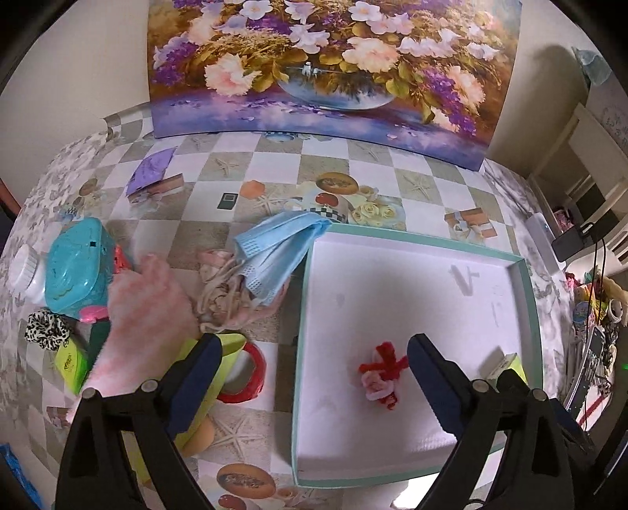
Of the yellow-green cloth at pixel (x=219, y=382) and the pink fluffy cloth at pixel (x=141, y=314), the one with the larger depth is the yellow-green cloth.
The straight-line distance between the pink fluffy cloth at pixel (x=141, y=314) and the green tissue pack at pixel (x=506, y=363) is 35 cm.
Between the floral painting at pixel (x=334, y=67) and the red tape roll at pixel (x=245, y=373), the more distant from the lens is the floral painting.
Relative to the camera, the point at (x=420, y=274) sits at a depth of 24 cm.
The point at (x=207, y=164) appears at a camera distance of 29 cm.
